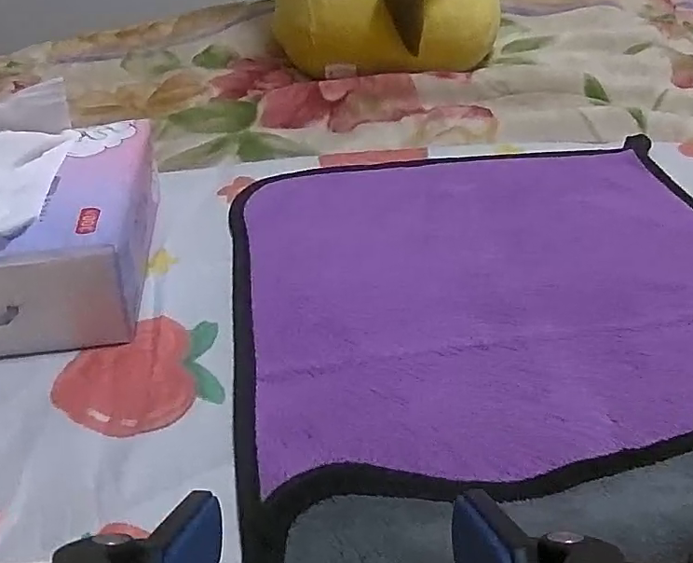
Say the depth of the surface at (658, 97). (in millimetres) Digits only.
638
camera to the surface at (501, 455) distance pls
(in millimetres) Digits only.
252
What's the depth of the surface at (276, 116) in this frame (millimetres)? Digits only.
586
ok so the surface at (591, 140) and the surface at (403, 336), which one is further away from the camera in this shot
surface at (591, 140)
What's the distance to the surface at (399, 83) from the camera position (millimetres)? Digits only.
629
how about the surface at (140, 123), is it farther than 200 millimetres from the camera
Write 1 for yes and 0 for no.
1
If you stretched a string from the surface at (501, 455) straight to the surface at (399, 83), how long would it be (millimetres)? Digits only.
452
